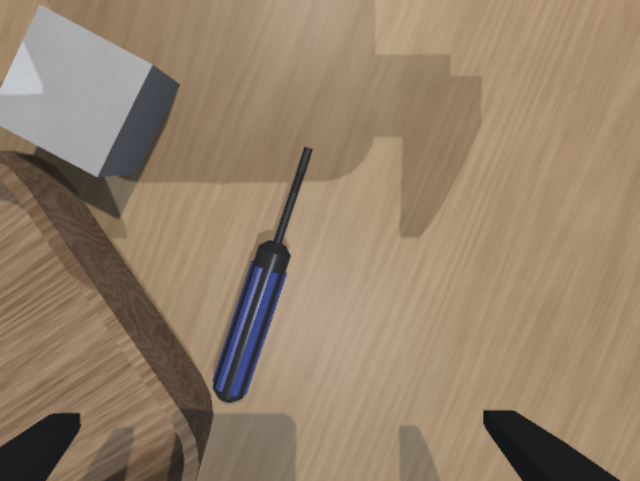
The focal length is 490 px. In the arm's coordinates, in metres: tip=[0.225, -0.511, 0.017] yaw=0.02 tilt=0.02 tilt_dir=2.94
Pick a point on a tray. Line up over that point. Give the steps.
Tray: at (4, 347)
Going straight down, the gripper lands at: (283, 310)
Gap right in the image ≈ -0.117 m
Gap up in the image ≈ -0.015 m
Image right, in the arm's axes = (cos(yaw), sin(yaw)) = (cos(0.02), sin(0.02)) = (1.000, 0.020)
Image up, in the arm's axes = (-sin(yaw), cos(yaw)) = (-0.020, 1.000)
Move = gap right × image right + gap up × image up = -0.117 × (1.000, 0.020) + (-0.015) × (-0.020, 1.000) = (-0.117, -0.017) m
New position = tip + move = (0.225, -0.511) + (-0.117, -0.017) = (0.108, -0.528) m
Distance to move = √((-0.117)² + (-0.017)²) = 0.118 m
Lined up to begin with (within 0.02 m)? 0.118 ≥ 0.02, so no
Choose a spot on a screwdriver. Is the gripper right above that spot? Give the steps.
Screwdriver: at (255, 306)
Going straight down, the gripper lands at: (283, 310)
Gap right in the image ≈ -0.010 m
Gap up in the image ≈ 0.005 m
Image right, in the arm's axes = (cos(yaw), sin(yaw)) = (cos(0.02), sin(0.02)) = (1.000, 0.020)
Image up, in the arm's axes = (-sin(yaw), cos(yaw)) = (-0.020, 1.000)
Move = gap right × image right + gap up × image up = -0.010 × (1.000, 0.020) + 0.005 × (-0.020, 1.000) = (-0.010, 0.005) m
New position = tip + move = (0.225, -0.511) + (-0.010, 0.005) = (0.215, -0.506) m
Distance to move = √((-0.010)² + 0.005²) = 0.011 m
Lined up (within 0.02 m)? 0.011 < 0.02, so yes
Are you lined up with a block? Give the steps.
Block: at (83, 97)
Going straight down, the gripper lands at: (283, 310)
Gap right in the image ≈ -0.063 m
Gap up in the image ≈ 0.083 m
Image right, in the arm's axes = (cos(yaw), sin(yaw)) = (cos(0.02), sin(0.02)) = (1.000, 0.020)
Image up, in the arm's axes = (-sin(yaw), cos(yaw)) = (-0.020, 1.000)
Move = gap right × image right + gap up × image up = -0.063 × (1.000, 0.020) + 0.083 × (-0.020, 1.000) = (-0.065, 0.082) m
New position = tip + move = (0.225, -0.511) + (-0.065, 0.082) = (0.160, -0.429) m
Distance to move = √((-0.065)² + 0.082²) = 0.105 m
Lined up (within 0.02 m)? 0.105 ≥ 0.02, so no
